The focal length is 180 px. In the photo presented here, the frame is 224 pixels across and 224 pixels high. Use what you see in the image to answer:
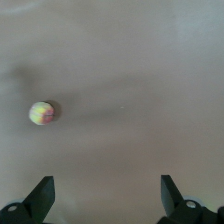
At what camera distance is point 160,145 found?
60.4 centimetres

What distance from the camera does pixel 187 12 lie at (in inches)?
18.37

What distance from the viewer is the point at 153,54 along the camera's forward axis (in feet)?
1.710

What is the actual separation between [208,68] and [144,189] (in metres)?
0.476

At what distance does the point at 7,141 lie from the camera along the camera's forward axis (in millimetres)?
768

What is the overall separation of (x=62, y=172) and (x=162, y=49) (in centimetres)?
59.8

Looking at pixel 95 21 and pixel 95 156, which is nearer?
pixel 95 21

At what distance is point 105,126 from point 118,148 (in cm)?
9.4

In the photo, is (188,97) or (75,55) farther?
(75,55)

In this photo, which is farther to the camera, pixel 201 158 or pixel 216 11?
pixel 201 158

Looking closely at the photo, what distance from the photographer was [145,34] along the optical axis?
51.0 cm

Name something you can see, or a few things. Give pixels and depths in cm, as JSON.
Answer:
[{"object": "peach", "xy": [41, 113], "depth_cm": 60.5}]

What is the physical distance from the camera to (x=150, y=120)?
584 mm

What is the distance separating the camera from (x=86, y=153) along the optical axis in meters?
0.687

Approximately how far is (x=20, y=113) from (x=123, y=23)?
0.501m

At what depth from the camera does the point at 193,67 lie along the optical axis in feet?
1.655

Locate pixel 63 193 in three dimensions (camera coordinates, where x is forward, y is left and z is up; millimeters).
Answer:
(781, 207, -349)

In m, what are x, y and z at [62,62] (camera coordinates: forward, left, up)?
(0.597, 0.162, 0.163)
